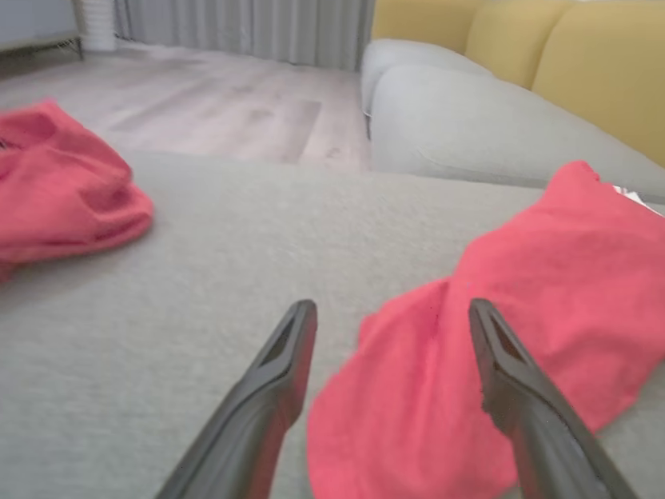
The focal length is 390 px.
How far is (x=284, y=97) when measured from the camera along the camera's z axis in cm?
239.4

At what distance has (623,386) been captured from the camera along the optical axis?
6.73 inches

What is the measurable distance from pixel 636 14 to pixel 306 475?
1368 millimetres

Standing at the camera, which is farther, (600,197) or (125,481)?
(600,197)

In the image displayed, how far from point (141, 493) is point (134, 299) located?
4.31 inches

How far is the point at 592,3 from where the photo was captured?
1255 mm

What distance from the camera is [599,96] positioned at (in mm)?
1062

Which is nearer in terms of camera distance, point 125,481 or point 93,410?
point 125,481

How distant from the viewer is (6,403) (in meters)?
0.175

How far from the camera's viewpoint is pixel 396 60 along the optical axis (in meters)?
1.653

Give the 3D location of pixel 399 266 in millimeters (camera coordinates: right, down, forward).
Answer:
(46, 12, 263)

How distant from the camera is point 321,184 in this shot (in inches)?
15.03

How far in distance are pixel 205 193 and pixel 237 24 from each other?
3.670 meters

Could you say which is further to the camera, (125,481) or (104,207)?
(104,207)

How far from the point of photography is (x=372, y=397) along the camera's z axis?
157 millimetres

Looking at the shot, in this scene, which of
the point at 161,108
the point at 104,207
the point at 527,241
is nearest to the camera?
the point at 527,241

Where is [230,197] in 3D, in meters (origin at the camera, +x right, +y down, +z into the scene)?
(-0.083, -0.042, 0.343)

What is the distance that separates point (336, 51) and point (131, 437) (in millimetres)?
3778

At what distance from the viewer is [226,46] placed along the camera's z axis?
3.566 m

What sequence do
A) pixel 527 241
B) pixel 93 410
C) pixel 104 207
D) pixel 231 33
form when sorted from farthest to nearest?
pixel 231 33, pixel 104 207, pixel 527 241, pixel 93 410

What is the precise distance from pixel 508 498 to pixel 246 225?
0.239m

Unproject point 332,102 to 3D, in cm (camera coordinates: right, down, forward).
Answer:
(1.2, -86.2, 239.9)

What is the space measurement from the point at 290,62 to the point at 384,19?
1128mm
